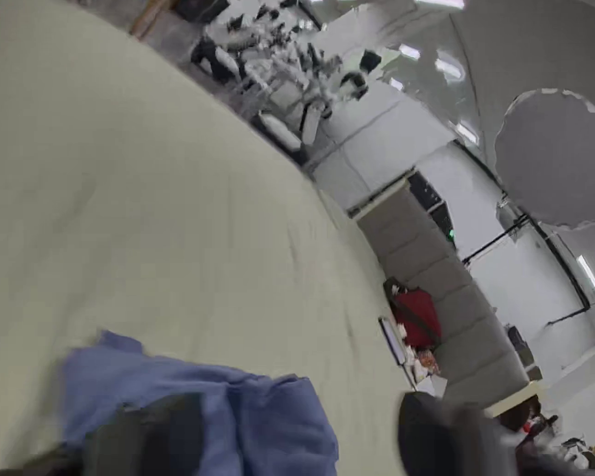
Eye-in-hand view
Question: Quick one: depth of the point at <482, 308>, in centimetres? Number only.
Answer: 83.7

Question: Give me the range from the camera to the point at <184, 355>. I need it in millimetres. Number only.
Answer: 205

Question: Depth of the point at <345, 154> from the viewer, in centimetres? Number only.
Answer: 342.2

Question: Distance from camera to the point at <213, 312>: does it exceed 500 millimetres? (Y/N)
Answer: N

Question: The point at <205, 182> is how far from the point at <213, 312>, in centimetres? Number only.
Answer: 24.2

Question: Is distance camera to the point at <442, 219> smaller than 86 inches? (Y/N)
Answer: N

